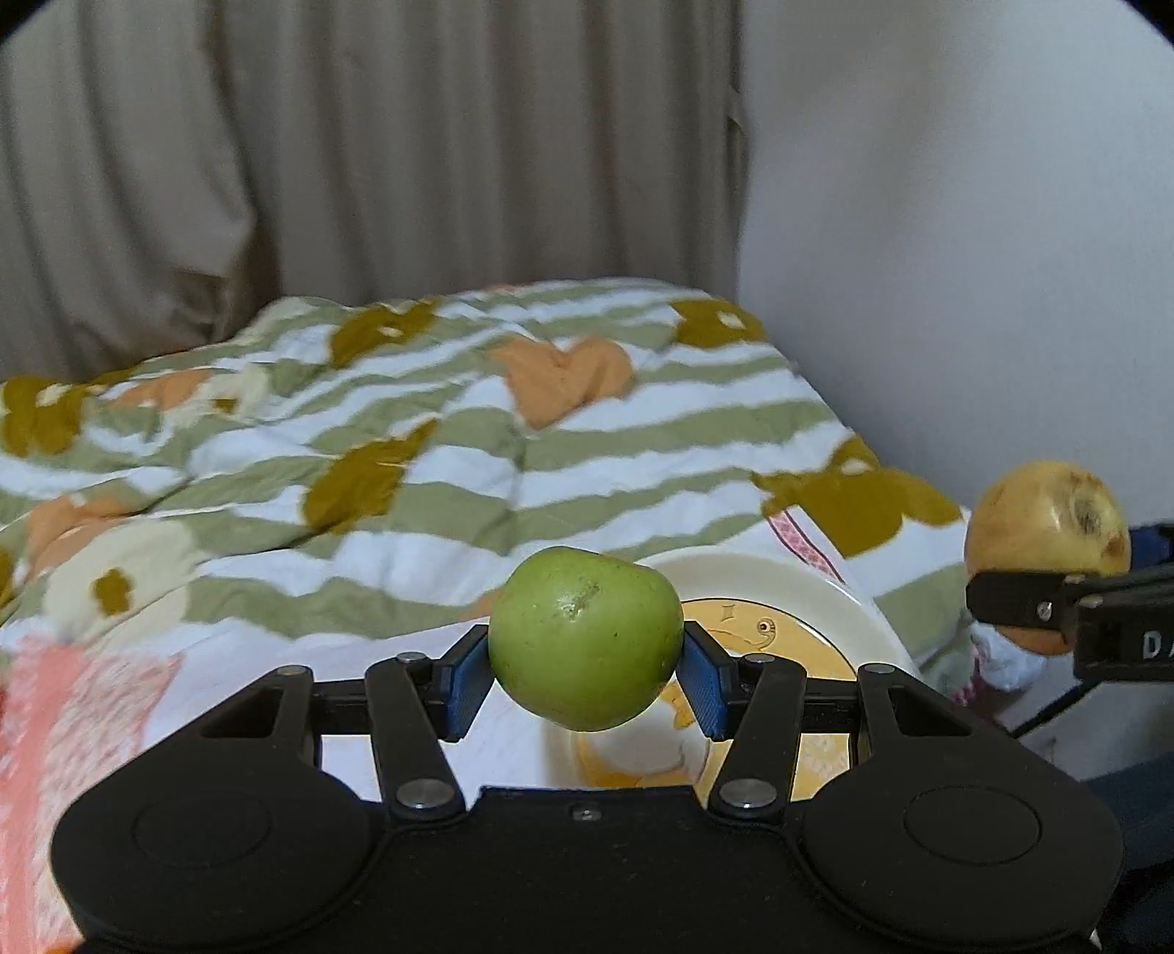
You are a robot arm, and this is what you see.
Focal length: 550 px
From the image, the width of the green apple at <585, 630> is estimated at 0.047m.
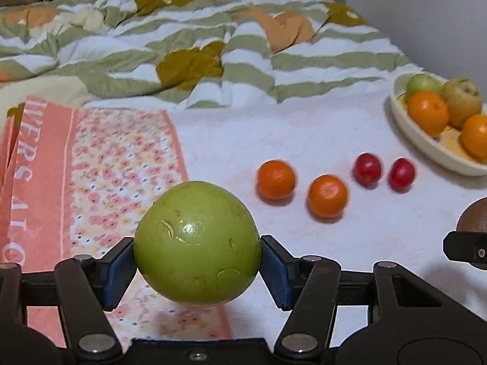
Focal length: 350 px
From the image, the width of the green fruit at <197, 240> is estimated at 0.049m.
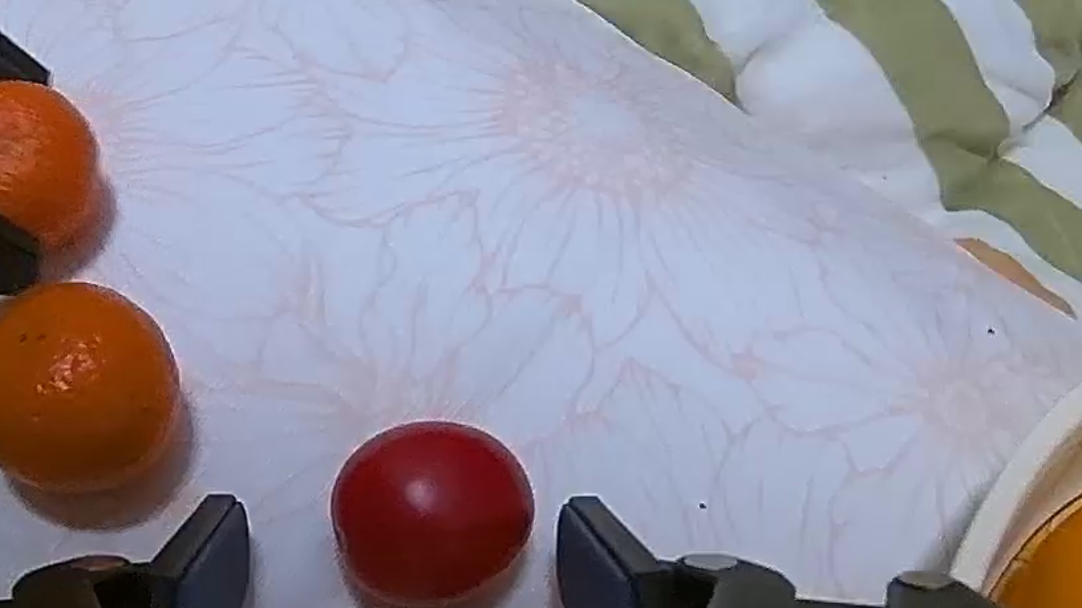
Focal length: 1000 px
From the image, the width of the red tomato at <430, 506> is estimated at 0.032m.
